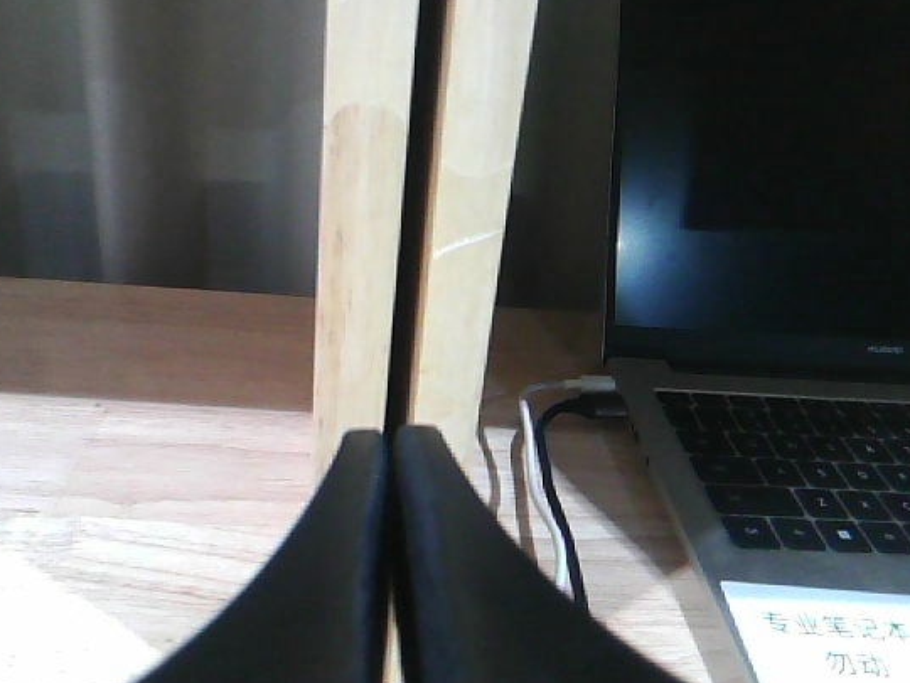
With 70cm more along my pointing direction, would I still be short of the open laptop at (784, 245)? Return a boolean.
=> False
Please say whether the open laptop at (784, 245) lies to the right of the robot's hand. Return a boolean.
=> True
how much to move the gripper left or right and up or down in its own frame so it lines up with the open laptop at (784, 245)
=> Right by 21.5cm, then down by 7.7cm
